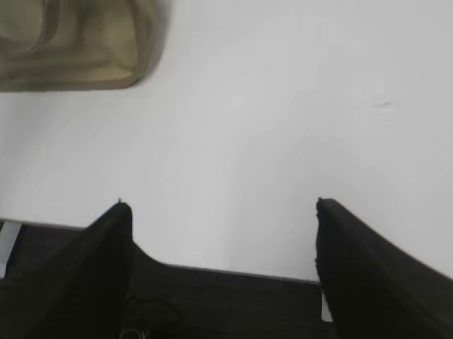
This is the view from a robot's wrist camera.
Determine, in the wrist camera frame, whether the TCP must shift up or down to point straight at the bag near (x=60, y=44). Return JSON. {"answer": "up"}
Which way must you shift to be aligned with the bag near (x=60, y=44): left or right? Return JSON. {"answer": "left"}
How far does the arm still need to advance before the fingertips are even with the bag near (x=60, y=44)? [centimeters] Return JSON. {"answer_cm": 28.9}
